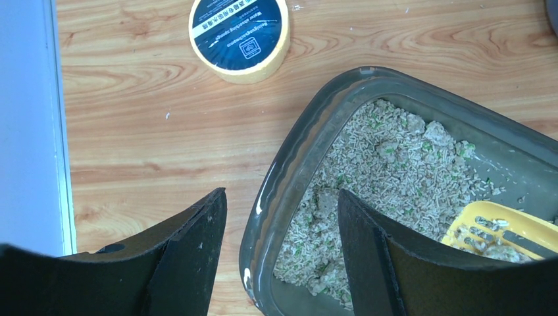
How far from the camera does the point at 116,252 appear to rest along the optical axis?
0.221 feet

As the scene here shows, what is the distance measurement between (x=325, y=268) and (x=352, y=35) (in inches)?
10.35

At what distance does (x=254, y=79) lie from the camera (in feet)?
1.033

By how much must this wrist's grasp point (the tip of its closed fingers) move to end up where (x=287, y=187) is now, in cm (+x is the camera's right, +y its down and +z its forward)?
(0.4, 0.3, 6.5)

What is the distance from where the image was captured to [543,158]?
223 mm

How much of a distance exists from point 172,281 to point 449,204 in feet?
1.018

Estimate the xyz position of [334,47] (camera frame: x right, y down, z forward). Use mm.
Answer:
(58, -129, 323)

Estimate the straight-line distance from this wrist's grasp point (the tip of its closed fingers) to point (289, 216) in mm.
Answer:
70

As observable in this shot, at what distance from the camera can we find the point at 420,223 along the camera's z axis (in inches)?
11.99

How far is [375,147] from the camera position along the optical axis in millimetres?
315

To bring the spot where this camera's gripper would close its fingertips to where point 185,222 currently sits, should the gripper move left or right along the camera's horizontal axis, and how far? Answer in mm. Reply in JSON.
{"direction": "left", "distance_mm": 32}

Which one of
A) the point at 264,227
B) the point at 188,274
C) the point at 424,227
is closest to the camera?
the point at 188,274

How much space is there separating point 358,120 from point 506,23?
0.195 metres

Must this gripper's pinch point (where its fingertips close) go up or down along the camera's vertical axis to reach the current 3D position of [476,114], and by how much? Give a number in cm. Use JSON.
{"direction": "up", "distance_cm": 5.3}

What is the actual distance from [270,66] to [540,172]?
296 millimetres

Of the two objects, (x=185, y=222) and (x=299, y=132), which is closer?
(x=185, y=222)

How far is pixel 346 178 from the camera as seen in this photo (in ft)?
1.025

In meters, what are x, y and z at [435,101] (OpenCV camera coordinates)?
(0.113, -0.044, 0.211)

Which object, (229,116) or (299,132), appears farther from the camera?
(229,116)

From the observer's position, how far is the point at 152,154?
1.118 feet

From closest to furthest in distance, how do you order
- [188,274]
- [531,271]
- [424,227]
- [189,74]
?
[531,271]
[188,274]
[424,227]
[189,74]

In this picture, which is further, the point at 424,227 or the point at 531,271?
the point at 424,227

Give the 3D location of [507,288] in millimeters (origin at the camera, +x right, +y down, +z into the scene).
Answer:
(34, 20, 43)

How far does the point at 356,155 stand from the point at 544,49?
0.758 feet

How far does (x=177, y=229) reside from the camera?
0.292ft

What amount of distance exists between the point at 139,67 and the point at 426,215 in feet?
1.220

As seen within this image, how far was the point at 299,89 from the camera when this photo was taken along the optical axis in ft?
1.072
